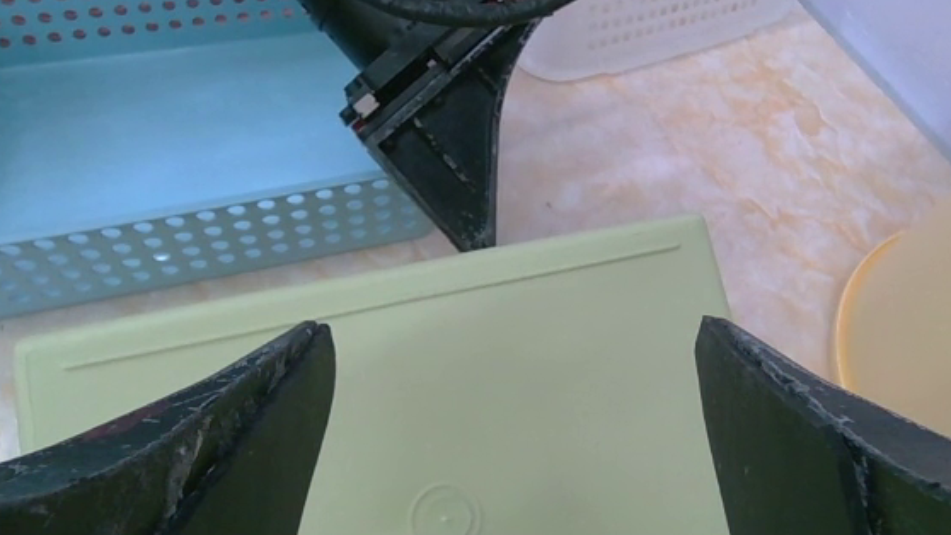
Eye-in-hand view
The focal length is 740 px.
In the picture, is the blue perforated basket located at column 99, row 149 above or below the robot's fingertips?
In the picture, the blue perforated basket located at column 99, row 149 is above the robot's fingertips.

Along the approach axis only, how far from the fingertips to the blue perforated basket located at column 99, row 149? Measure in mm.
About 264 mm, forward only.

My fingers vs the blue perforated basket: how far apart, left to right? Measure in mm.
About 272 mm left, I think.

